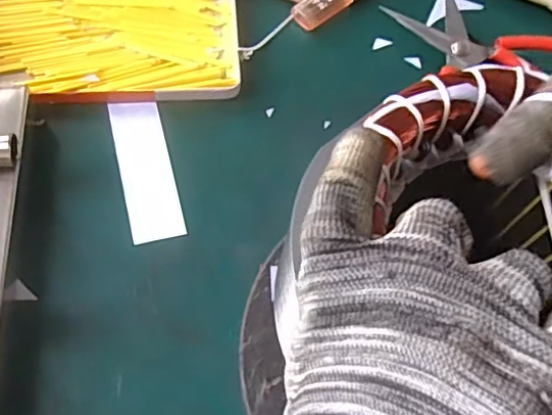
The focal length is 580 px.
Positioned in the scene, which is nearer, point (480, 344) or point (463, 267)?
point (480, 344)

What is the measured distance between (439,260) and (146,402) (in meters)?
0.19

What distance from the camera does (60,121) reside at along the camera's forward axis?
0.37 meters

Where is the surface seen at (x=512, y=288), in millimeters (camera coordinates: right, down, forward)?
(67, 23, 179)

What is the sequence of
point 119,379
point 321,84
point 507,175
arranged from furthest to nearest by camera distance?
point 321,84, point 119,379, point 507,175

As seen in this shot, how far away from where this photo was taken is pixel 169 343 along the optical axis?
32.0 cm

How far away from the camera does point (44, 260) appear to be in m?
0.33

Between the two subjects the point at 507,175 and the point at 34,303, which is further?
the point at 34,303

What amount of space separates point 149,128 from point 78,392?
16.9cm

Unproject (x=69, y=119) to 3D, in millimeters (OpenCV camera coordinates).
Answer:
(-137, -59, 373)

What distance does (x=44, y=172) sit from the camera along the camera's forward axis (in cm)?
35.6

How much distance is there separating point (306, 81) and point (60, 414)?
260 millimetres

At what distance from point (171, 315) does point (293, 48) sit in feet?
0.68

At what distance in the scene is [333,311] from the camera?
0.18m

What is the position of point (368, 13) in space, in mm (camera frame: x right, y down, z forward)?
(65, -141, 438)

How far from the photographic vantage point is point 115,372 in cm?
30.5

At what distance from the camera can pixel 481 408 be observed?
151mm

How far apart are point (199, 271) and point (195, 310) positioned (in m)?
0.02

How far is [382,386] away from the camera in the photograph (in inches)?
6.26

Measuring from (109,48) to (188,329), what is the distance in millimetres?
204

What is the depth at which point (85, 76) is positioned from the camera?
381mm

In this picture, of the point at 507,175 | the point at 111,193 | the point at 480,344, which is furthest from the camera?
the point at 111,193

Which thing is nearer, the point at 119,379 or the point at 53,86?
the point at 119,379
